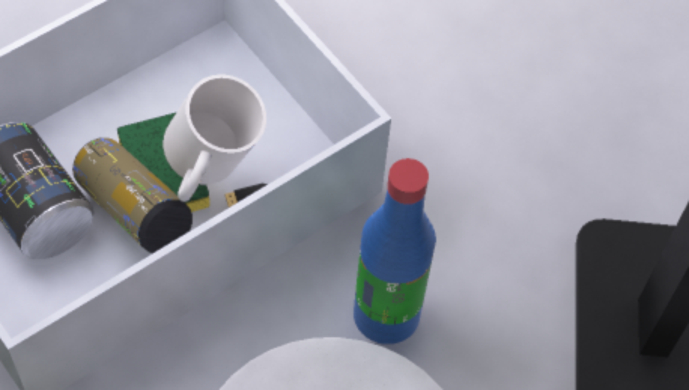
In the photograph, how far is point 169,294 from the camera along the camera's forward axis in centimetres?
114.5

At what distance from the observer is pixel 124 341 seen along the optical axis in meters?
1.155

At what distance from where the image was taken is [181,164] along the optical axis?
1171 millimetres

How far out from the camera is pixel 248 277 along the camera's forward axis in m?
1.216

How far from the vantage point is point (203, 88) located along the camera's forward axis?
1153 millimetres

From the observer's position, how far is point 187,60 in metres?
1.338

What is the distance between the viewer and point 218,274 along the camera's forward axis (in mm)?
1178

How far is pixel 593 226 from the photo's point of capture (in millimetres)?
1248

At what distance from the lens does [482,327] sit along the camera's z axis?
120.0cm
